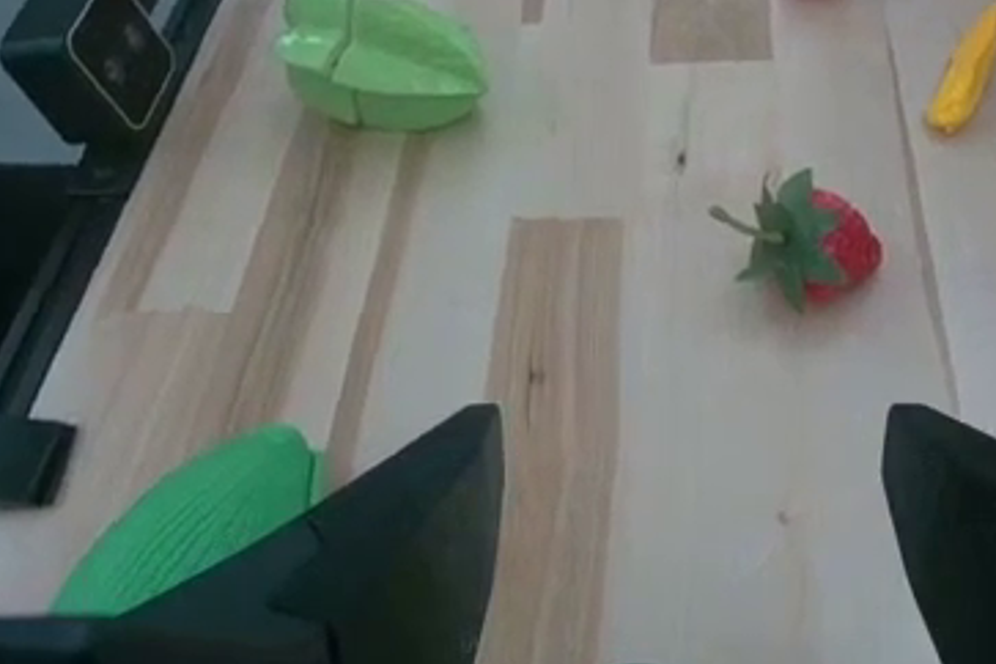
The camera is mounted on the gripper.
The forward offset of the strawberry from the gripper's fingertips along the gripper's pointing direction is 14.0 centimetres.
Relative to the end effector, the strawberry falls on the right.
